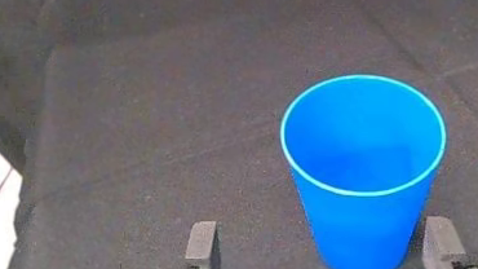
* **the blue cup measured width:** 2.3 inches
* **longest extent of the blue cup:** 3.4 inches
